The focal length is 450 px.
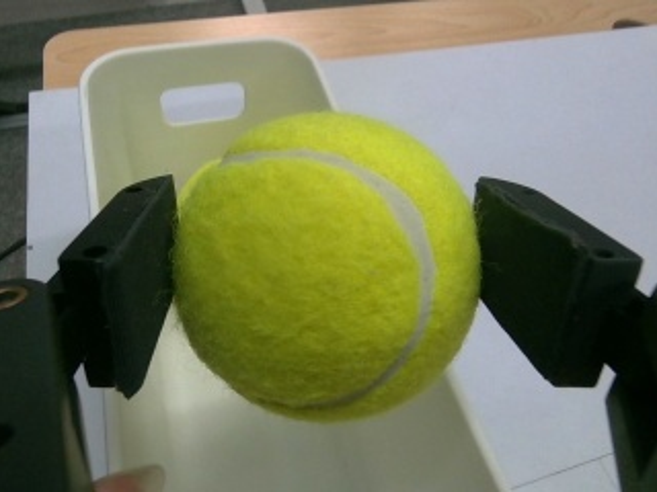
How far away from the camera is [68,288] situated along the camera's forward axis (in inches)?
2.88

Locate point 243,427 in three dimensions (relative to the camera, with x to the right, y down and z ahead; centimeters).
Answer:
(-3.8, 8.1, 19.6)

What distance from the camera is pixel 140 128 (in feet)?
0.689

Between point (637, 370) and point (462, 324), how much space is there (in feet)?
0.101

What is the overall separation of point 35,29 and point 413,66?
147.6 centimetres

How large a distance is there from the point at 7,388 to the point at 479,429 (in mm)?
111

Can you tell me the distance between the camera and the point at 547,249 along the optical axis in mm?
86

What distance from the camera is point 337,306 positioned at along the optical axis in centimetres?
8.4

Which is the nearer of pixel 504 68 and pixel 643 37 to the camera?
pixel 504 68

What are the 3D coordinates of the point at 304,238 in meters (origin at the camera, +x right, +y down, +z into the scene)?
(-0.005, -0.001, 0.084)

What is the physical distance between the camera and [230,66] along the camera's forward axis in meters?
0.205

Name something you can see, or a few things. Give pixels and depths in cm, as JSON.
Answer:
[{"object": "bin", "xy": [210, 70], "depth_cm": 20.3}]

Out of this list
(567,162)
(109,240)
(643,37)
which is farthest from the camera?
(643,37)

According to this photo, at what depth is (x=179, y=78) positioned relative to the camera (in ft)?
0.661

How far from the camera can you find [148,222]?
8.8cm

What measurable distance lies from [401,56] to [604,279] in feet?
1.077

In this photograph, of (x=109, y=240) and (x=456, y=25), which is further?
(x=456, y=25)

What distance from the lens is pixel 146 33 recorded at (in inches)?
14.68
